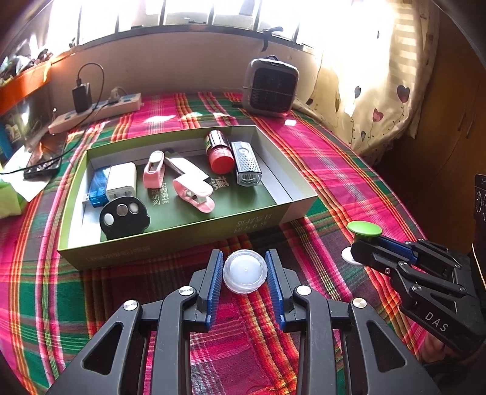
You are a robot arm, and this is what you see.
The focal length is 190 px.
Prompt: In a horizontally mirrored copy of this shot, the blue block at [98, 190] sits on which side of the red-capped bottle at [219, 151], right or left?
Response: right

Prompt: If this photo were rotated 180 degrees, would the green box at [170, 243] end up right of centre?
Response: yes

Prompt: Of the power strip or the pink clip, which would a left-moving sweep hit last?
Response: the power strip

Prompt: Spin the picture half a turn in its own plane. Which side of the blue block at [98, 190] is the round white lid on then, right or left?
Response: left

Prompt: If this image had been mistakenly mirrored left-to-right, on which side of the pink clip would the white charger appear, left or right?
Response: right

